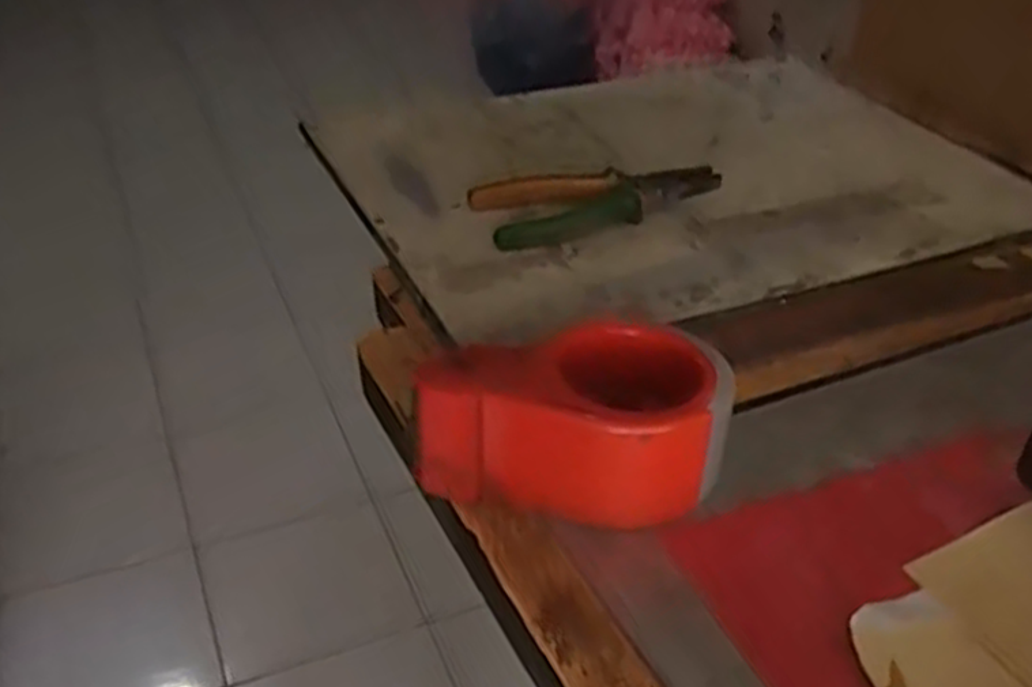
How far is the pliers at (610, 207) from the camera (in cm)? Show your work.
Opposite edges: (470, 207), (721, 175)
Real span across the view ≈ 17.3 cm
Span in pixels = sqrt((721 - 470)^2 + (207 - 175)^2) = 253 px
Focal length ≈ 990 px
Depth = focal length * real span / span in pixels = 990 * 17.3 / 253 = 67.7 cm
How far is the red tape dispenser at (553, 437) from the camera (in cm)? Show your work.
Opposite edges: (414, 410), (732, 410)
Real span across the view ≈ 14.8 cm
Span in pixels = 732 - 414 = 318 px
Depth = focal length * real span / span in pixels = 990 * 14.8 / 318 = 46.1 cm
